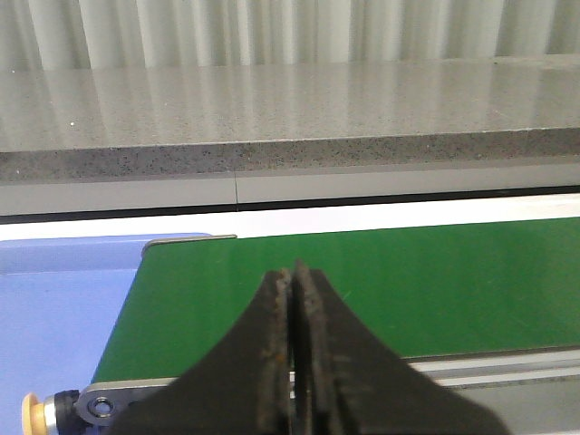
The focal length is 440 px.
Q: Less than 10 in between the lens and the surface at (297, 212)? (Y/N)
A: N
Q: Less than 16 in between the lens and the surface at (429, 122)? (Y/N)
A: N
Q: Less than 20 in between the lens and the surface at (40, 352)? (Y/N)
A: Y
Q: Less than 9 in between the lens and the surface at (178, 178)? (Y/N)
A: N
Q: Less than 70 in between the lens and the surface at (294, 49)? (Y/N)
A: Y
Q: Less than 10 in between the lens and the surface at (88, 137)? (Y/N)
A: N
